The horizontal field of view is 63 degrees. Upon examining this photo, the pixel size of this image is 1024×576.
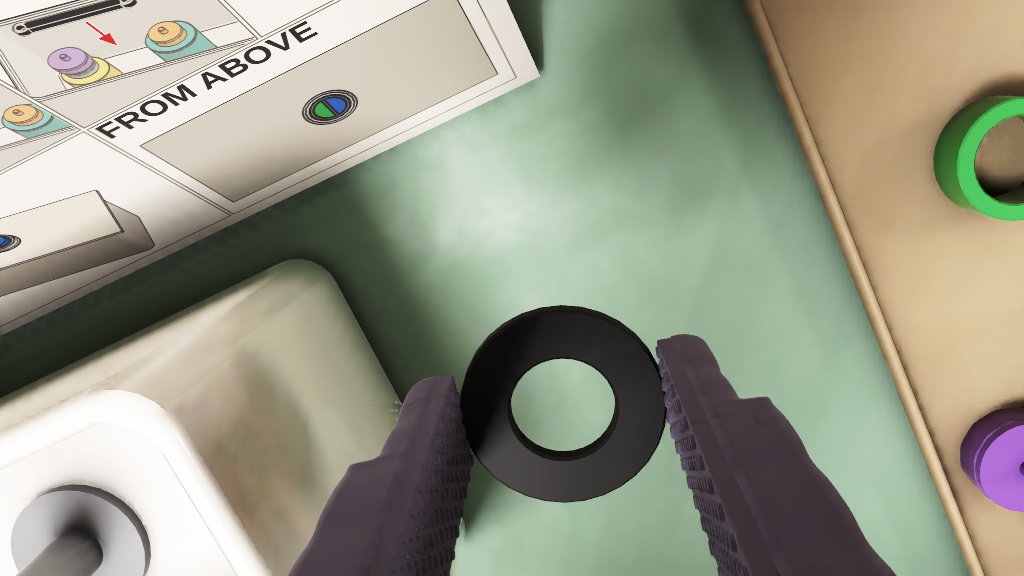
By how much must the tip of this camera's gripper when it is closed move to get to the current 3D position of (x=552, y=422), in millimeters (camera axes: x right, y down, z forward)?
(6, 34, 180)

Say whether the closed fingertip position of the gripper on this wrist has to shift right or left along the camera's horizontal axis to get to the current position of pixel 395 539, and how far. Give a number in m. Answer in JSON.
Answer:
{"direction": "left", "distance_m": 0.031}

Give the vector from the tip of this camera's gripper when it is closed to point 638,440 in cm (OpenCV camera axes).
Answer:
(1.8, 0.9, -0.3)

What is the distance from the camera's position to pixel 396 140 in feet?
1.148

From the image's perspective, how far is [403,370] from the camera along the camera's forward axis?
0.383 metres

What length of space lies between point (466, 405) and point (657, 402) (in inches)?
1.81

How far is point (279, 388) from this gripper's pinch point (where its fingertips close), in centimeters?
11.0

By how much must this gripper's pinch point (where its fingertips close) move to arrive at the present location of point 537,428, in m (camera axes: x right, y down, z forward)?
(-0.001, 0.037, 0.181)

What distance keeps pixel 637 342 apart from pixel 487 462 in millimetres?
47

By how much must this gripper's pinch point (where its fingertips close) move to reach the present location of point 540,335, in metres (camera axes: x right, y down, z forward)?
(-0.006, -0.017, -0.008)

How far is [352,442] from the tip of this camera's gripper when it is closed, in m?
0.129

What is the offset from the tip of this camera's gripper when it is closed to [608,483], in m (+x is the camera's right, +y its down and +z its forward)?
(0.011, 0.020, 0.000)

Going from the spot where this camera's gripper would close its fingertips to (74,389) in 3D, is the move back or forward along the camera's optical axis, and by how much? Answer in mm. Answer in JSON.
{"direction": "forward", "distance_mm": 34}

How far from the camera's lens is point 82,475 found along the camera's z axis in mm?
391

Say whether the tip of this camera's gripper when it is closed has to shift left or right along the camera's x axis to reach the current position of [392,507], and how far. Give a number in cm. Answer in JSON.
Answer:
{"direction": "left", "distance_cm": 3.3}

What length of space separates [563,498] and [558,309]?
48 millimetres

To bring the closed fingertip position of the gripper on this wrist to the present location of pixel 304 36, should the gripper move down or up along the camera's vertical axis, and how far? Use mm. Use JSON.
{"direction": "up", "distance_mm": 110}

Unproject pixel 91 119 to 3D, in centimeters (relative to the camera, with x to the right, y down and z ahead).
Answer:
(-13.6, -5.5, 27.2)

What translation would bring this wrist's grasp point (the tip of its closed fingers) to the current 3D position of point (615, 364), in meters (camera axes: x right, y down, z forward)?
(0.012, -0.010, -0.007)

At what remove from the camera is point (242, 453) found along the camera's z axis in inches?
9.20
